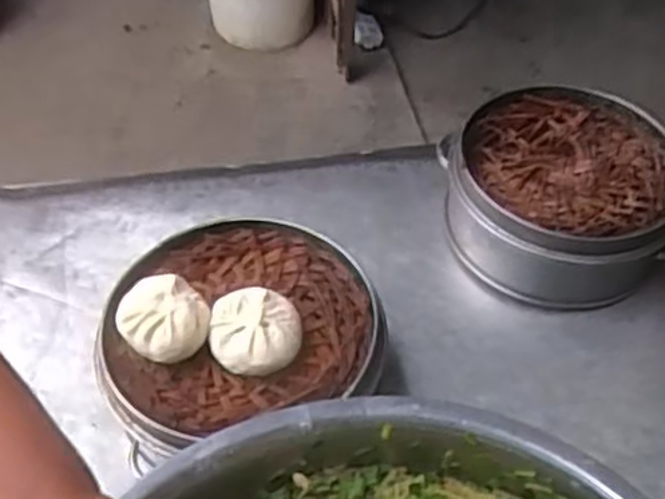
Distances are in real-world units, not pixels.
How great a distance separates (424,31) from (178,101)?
2.193 feet

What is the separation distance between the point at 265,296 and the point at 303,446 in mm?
110

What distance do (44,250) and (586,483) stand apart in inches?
18.57

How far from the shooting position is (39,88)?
6.395 feet

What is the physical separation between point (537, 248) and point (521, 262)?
0.024 metres

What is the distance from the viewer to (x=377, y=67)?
2056 millimetres

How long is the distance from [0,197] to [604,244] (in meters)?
0.507

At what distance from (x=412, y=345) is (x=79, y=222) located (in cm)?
30.0

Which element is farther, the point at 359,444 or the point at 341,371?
the point at 341,371

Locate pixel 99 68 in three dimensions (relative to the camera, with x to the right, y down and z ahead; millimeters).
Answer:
(-540, -418, 1983)

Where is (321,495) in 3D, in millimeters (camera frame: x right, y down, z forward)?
(-7, 151, 491)

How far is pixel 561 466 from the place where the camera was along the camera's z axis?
0.456 m

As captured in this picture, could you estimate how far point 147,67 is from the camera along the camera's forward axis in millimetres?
2008

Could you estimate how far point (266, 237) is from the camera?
0.612 meters

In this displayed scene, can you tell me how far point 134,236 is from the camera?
2.277 ft

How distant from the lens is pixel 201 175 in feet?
2.429

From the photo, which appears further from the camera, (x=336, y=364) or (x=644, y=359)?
(x=644, y=359)

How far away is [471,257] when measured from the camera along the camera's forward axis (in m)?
0.664

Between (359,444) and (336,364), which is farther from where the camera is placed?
(336,364)

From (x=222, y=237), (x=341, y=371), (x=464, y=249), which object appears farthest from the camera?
(x=464, y=249)

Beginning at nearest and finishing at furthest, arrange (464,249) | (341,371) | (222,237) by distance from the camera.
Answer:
1. (341,371)
2. (222,237)
3. (464,249)

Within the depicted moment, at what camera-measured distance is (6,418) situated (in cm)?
26.4

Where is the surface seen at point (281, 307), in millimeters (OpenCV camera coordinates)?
(-34, 39, 543)
